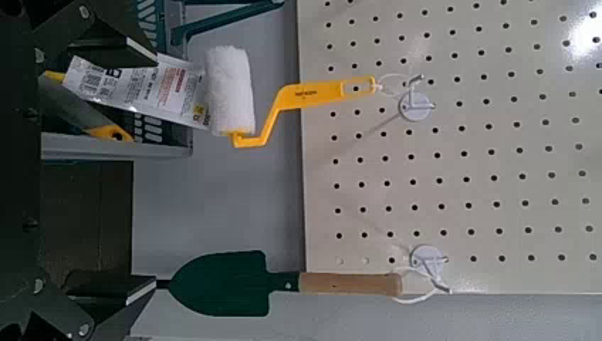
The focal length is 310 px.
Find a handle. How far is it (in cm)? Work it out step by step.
Location: (317, 283)
Edge pixels: (300, 284), (401, 284)
Apparent span = 401 - 300 = 101 px
Actual span ≈ 8.6 cm
Depth = focal length · actual span / apparent span = 310 · 8.6 / 101 = 26.4 cm
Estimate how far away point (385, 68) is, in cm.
36.6
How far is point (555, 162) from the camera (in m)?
0.326
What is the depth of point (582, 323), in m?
0.338
